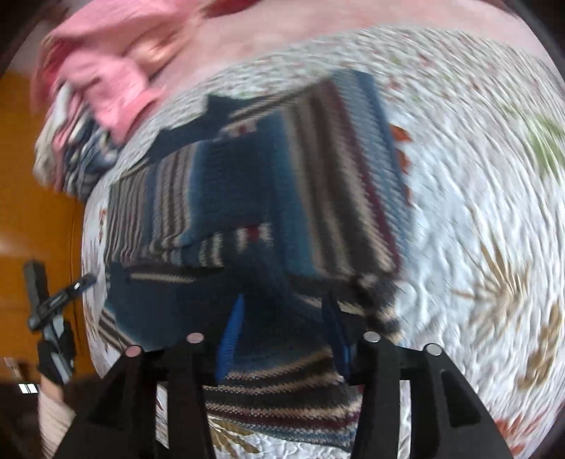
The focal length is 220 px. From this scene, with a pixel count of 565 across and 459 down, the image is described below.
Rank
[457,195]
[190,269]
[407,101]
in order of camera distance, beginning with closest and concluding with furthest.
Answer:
1. [457,195]
2. [407,101]
3. [190,269]

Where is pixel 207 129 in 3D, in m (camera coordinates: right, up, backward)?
(-0.095, 0.139, -0.236)

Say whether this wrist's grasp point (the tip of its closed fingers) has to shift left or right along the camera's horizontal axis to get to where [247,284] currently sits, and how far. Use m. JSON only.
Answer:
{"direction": "left", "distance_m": 0.032}

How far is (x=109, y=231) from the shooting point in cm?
34.5

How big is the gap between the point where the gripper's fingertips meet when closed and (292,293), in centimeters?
4.0

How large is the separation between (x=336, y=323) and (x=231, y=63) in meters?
0.39

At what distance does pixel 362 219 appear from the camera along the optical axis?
0.14 meters

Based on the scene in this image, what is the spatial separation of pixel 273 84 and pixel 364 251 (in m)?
0.23

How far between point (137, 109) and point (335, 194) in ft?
1.55

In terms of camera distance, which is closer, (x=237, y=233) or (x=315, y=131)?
(x=315, y=131)

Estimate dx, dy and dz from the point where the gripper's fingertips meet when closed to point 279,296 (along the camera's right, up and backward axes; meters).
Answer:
(-0.004, -0.009, -0.043)

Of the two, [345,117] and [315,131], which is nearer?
[345,117]

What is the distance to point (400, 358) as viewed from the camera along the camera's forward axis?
0.210 feet

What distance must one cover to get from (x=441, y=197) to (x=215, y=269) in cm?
21.2

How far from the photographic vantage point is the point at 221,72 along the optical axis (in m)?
0.27

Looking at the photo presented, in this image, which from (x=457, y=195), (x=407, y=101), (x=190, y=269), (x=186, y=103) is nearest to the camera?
(x=457, y=195)

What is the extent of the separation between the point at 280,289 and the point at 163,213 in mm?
180

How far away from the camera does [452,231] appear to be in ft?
0.42

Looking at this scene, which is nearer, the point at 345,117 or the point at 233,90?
the point at 345,117

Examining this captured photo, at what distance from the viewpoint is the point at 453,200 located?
129 millimetres

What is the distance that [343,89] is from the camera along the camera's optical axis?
0.14 metres

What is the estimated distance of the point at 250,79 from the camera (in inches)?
9.34

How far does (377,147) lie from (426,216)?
0.213 feet

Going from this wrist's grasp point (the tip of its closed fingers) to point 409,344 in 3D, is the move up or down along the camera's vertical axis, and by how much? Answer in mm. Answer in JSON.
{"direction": "down", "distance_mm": 47}

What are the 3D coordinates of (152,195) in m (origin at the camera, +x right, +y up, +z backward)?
(-0.183, 0.063, -0.260)

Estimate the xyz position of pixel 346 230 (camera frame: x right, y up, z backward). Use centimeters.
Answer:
(4.4, 0.7, -14.7)

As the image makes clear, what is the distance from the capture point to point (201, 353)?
2.60 inches
